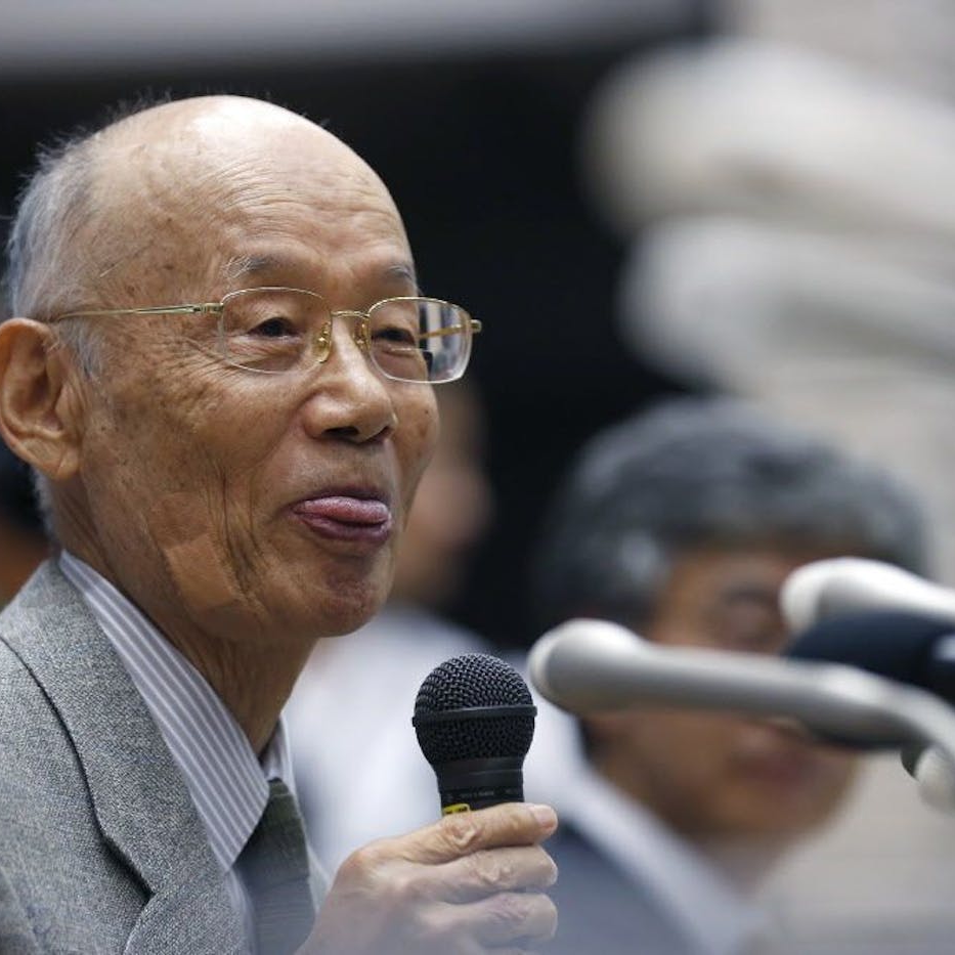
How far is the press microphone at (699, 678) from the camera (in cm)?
440.2
